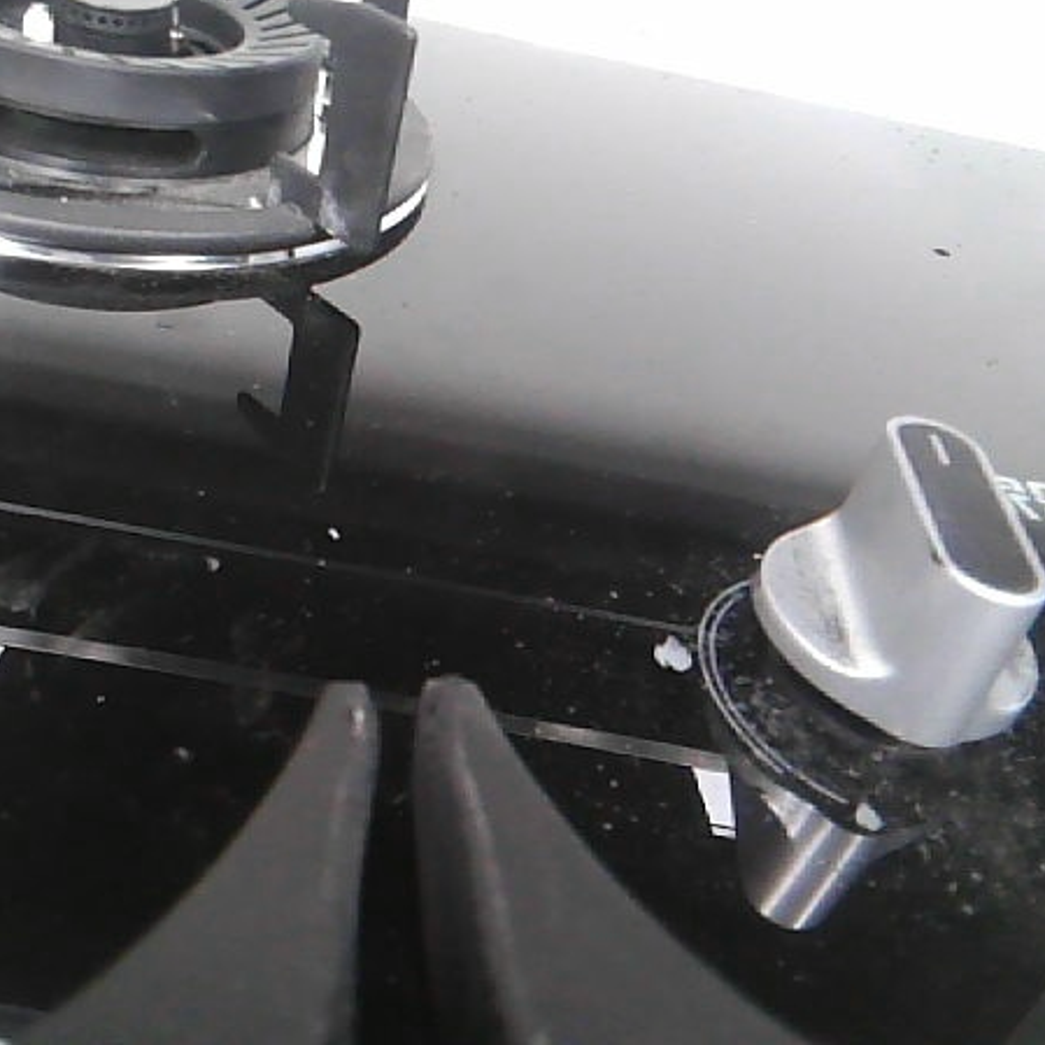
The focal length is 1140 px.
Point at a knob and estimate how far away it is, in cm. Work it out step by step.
Pixel: (901, 601)
Edges: (830, 697), (1011, 509)
Span in the image = √((1011 - 830)² + (697 - 509)²) = 261 px
Actual span ≈ 3.7 cm
Depth = focal length · actual span / span in the image = 1140 · 3.7 / 261 = 16.2 cm
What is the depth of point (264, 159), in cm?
29.2
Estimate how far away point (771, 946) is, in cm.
14.7
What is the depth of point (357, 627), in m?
0.184
